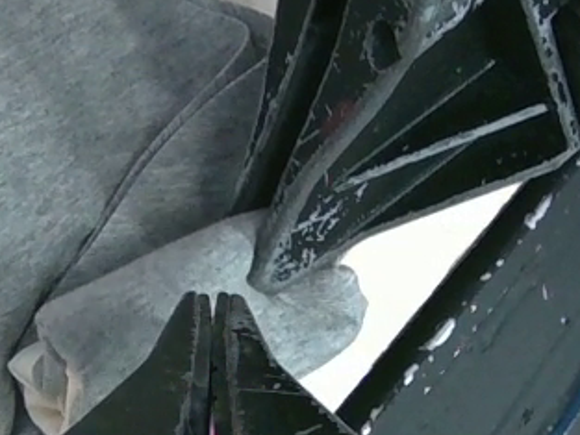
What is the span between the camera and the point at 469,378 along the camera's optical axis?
27.0 cm

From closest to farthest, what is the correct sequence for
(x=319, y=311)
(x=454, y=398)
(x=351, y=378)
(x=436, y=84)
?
1. (x=436, y=84)
2. (x=319, y=311)
3. (x=351, y=378)
4. (x=454, y=398)

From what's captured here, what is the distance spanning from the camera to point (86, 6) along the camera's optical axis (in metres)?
0.191

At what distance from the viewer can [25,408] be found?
184 millimetres

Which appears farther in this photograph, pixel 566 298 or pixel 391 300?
pixel 566 298

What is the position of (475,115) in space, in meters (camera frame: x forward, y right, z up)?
(0.171, 0.038, 0.021)

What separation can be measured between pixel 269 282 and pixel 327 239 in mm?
17

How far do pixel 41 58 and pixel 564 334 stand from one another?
0.208 metres

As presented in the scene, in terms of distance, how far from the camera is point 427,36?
134mm

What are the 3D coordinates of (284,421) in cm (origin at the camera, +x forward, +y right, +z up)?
(8.7, -0.1, -2.2)

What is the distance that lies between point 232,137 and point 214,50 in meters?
0.026

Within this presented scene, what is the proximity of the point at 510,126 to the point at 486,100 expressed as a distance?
1.3 cm

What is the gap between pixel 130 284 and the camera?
174mm

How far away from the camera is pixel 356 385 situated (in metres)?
0.246

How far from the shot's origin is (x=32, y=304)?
0.183 meters

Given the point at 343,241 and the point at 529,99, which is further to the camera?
the point at 343,241

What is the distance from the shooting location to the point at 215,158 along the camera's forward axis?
205mm

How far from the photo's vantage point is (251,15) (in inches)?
8.83

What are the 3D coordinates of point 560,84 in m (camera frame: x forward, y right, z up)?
(0.158, 0.051, 0.025)

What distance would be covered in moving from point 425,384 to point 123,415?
185 millimetres

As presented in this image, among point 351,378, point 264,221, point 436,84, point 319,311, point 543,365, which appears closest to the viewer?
point 436,84

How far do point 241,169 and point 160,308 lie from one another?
0.051m
